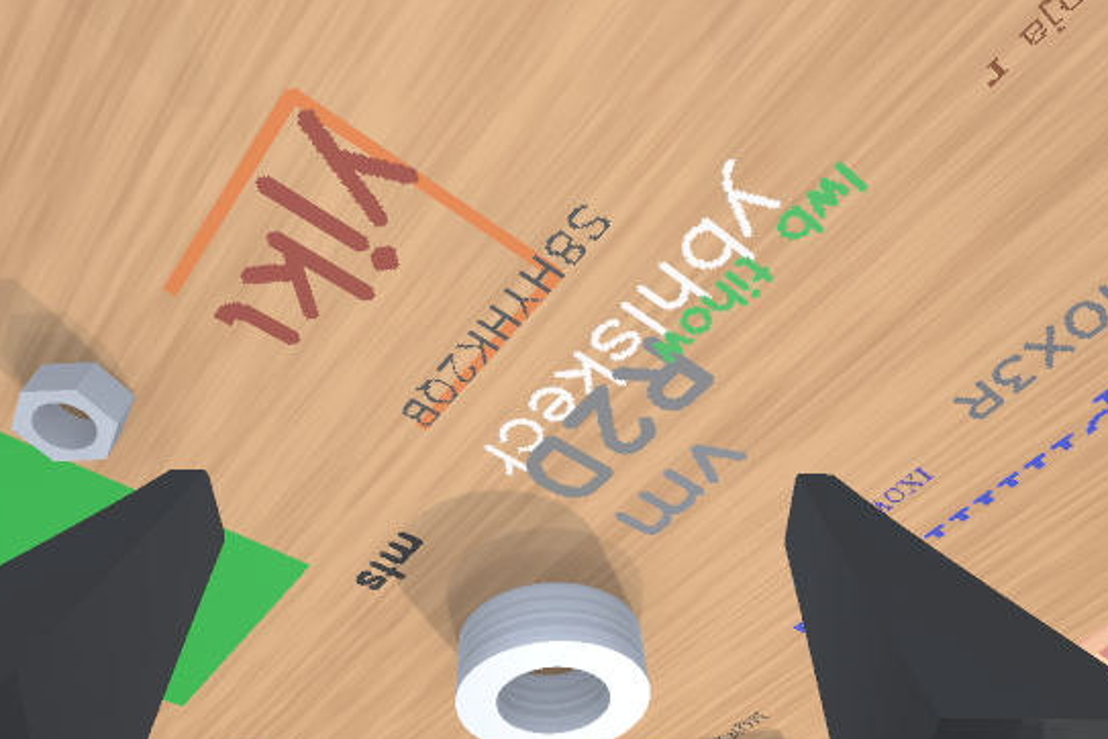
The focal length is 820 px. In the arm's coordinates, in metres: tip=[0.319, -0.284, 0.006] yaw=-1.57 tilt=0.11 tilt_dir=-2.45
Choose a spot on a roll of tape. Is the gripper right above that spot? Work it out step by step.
Roll of tape: at (551, 639)
Spot straight below the gripper: (503, 294)
Error right in the image: about 0.010 m
Error up in the image: about -0.093 m
Image right, in the arm's axes = (cos(yaw), sin(yaw)) = (cos(-1.57), sin(-1.57)) = (0.001, -1.000)
Image up, in the arm's axes = (-sin(yaw), cos(yaw)) = (1.000, 0.001)
Move = error right * image right + error up * image up = 0.010 * (0.001, -1.000) + (-0.093) * (1.000, 0.001) = (-0.093, -0.010) m
Goal = tip + move = (0.319, -0.284) + (-0.093, -0.010) = (0.226, -0.294) m
Distance to move = sqrt((-0.093)^2 + (-0.010)^2) = 0.094 m
Lined up (within 0.02 m)? 0.094 >= 0.02, so no
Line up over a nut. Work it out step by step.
Nut: at (66, 427)
Spot straight below the gripper: (503, 294)
Error right in the image: about -0.098 m
Error up in the image: about -0.029 m
Image right, in the arm's axes = (cos(yaw), sin(yaw)) = (cos(-1.57), sin(-1.57)) = (0.001, -1.000)
Image up, in the arm's axes = (-sin(yaw), cos(yaw)) = (1.000, 0.001)
Move = error right * image right + error up * image up = -0.098 * (0.001, -1.000) + (-0.029) * (1.000, 0.001) = (-0.029, 0.098) m
Goal = tip + move = (0.319, -0.284) + (-0.029, 0.098) = (0.290, -0.186) m
Distance to move = sqrt((-0.029)^2 + 0.098^2) = 0.102 m
Lined up to begin with (within 0.02 m)? 0.102 >= 0.02, so no
